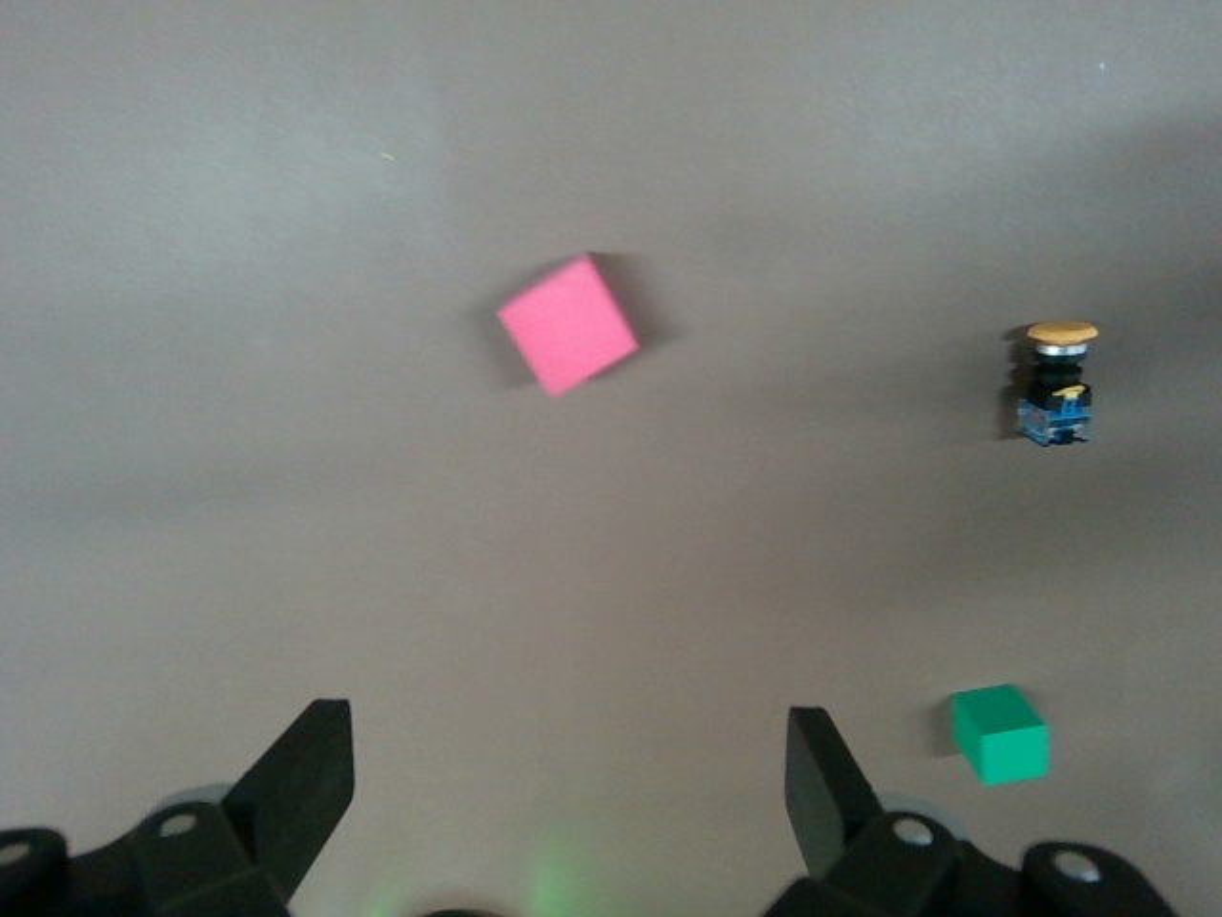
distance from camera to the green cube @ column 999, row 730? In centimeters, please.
55.1 cm

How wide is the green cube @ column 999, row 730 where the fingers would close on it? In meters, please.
0.064 m

